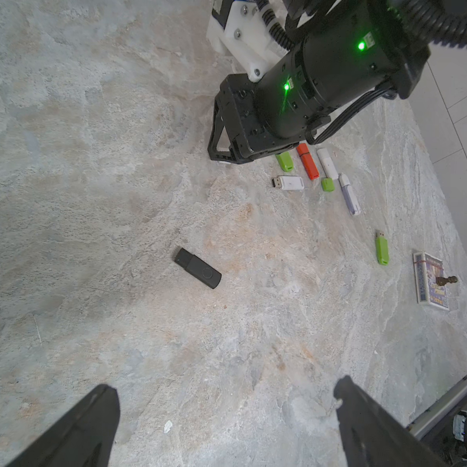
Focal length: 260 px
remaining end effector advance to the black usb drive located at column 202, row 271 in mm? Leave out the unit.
170
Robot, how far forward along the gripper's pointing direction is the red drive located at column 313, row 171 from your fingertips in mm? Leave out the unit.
336
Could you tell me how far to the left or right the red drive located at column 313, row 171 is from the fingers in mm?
129 right
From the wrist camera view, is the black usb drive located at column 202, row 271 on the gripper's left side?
yes
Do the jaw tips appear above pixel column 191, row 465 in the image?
yes
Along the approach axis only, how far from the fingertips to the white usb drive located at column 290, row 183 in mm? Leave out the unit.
301
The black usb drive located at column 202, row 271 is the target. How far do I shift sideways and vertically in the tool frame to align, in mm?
28 left, 59 down
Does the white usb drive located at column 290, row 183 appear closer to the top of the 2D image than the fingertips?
yes
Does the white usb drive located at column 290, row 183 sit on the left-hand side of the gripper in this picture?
no
